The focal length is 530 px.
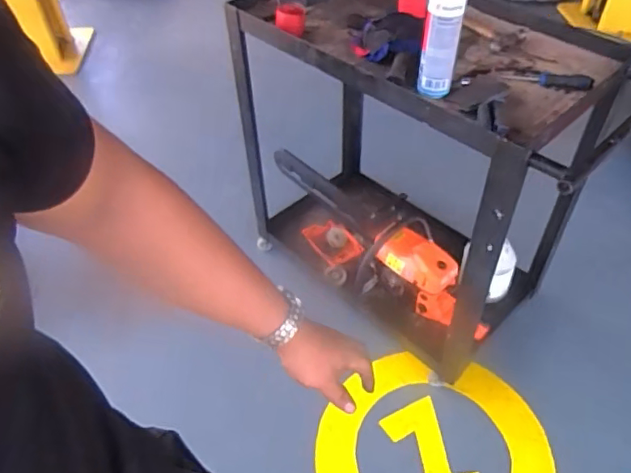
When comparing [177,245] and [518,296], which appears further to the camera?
[518,296]

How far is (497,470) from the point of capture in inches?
51.90

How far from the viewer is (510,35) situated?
1.153 metres

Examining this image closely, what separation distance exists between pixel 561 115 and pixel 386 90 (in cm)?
31.6

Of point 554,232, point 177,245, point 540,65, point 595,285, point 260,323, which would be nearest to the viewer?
point 177,245

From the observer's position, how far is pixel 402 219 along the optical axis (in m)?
1.562

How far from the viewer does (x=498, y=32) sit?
1166 millimetres

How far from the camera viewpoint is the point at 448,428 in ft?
4.591

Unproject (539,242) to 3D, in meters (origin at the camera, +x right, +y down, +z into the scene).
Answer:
(0.682, 0.017, 1.605)

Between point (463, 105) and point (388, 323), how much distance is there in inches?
31.19

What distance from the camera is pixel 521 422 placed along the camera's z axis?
139.4 cm

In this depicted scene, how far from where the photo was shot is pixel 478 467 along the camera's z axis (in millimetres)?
1330

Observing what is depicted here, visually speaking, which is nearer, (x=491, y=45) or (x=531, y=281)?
(x=491, y=45)

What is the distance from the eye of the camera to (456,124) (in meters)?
0.936

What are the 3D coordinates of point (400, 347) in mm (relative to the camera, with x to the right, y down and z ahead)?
(249, 323, 1545)

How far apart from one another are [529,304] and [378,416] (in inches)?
24.69

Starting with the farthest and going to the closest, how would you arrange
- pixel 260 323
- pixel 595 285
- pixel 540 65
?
pixel 595 285, pixel 540 65, pixel 260 323

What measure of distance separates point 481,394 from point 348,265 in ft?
1.791

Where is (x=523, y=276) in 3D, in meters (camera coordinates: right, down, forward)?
(0.641, 0.122, 1.621)

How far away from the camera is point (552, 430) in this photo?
1.482m

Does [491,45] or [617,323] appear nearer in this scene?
[491,45]

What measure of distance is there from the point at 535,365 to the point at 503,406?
25.5cm

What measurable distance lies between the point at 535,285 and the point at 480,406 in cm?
46.5
